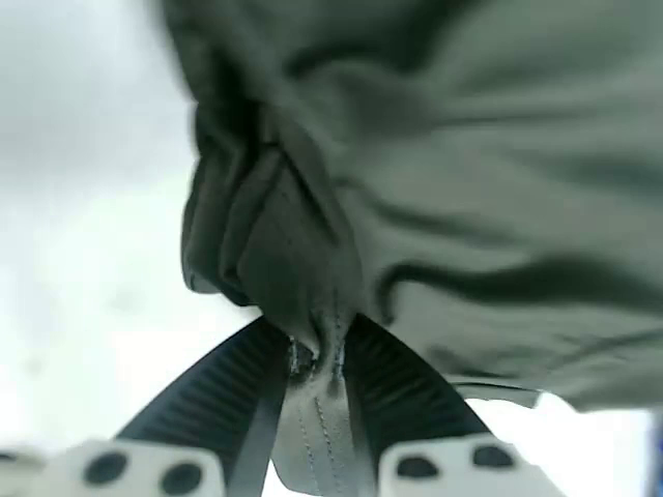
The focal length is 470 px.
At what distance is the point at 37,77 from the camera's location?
151mm

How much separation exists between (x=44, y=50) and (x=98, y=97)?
2.0 cm

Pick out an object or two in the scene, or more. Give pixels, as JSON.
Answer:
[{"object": "shirt", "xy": [465, 185]}]

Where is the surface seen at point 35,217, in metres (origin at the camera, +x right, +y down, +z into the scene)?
(-0.104, -0.008, 0.169)

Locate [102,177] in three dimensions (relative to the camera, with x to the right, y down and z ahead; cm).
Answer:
(-7.8, -2.2, 16.4)

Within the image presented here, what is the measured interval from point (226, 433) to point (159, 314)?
112mm

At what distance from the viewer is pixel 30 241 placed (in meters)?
0.172

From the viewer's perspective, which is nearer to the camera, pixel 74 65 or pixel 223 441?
pixel 223 441

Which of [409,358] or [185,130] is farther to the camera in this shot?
[185,130]

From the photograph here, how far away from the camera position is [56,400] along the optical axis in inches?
7.87

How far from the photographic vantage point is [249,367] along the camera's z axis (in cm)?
10.4

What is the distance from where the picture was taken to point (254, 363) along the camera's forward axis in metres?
0.106

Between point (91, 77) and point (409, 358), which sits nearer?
point (409, 358)

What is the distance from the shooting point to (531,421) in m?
0.207

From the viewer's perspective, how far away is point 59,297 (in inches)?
7.15

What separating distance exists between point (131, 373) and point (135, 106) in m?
0.109

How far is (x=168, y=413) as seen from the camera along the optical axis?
3.46 inches

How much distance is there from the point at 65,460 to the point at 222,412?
0.087 feet
